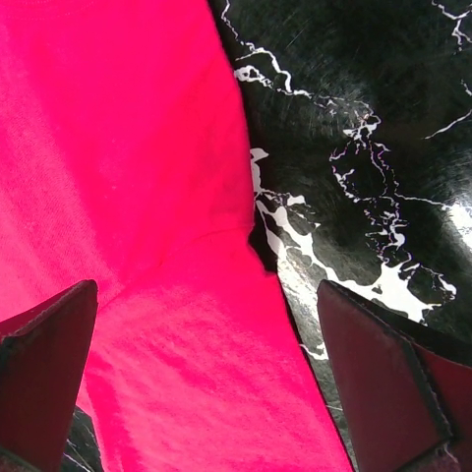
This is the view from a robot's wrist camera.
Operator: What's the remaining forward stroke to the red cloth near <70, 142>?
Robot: About 3.4 inches
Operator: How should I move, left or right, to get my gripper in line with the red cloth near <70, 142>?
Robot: Left
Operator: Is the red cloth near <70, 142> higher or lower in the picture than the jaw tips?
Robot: Higher
